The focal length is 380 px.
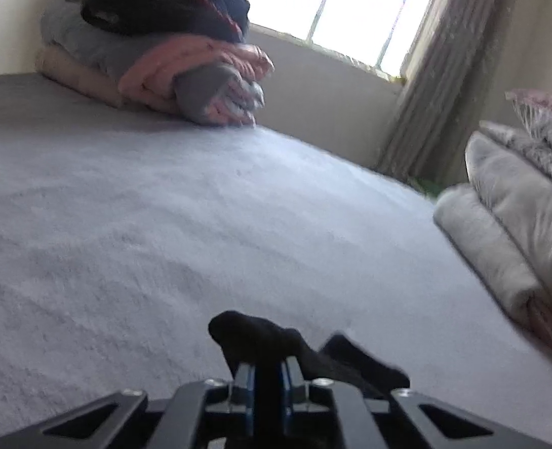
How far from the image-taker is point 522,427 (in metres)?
0.30

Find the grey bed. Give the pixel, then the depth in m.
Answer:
(117, 232), 0.368 m

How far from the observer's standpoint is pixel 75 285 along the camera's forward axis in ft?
0.89

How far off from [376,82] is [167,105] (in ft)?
5.17

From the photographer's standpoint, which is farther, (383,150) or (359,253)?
(383,150)

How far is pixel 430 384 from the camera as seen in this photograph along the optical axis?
0.32 m

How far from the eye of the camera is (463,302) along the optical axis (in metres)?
0.56

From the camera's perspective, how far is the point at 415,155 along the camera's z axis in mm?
2141

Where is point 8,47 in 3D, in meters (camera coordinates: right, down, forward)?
(-1.277, -0.923, 1.368)

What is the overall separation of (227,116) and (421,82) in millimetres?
1420

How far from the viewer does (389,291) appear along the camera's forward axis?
48.8cm

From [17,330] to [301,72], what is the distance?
2234 mm

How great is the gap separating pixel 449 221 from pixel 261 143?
57.1cm

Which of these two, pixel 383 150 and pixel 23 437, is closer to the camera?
pixel 23 437

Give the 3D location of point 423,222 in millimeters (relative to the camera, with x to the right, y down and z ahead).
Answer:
(395, -12, 966)

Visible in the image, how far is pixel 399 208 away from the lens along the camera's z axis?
0.99 metres

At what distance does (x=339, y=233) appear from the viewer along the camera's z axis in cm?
62.1
